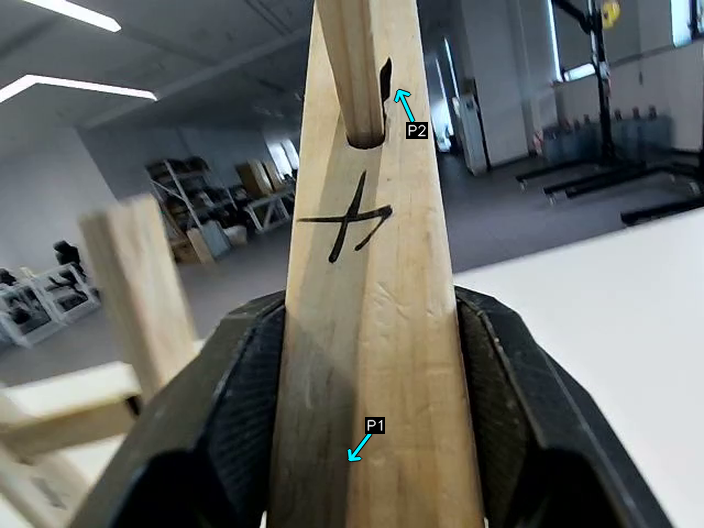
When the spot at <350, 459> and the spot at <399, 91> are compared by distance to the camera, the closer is the spot at <350, 459>.
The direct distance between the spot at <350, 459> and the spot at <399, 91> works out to 105 millimeters.
